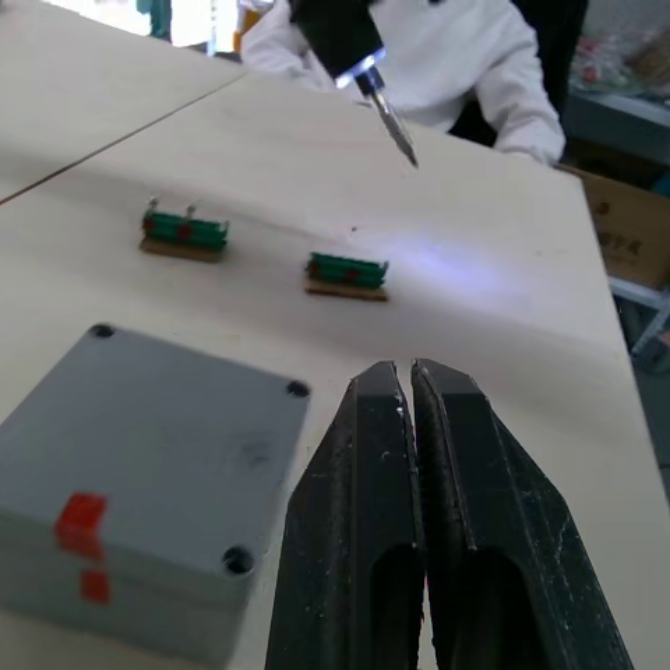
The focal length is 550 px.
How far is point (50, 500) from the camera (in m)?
0.131
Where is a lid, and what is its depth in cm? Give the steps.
Location: (134, 432)
Opposite edges: (4, 420), (277, 501)
Span in pixels = sqrt((277 - 4)**2 + (501 - 420)**2) = 285 px
True span ~ 7.6 cm
Depth = focal length * true span / span in pixels = 550 * 7.6 / 285 = 14.7 cm
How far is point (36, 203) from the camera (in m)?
0.314
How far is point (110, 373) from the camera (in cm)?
16.7
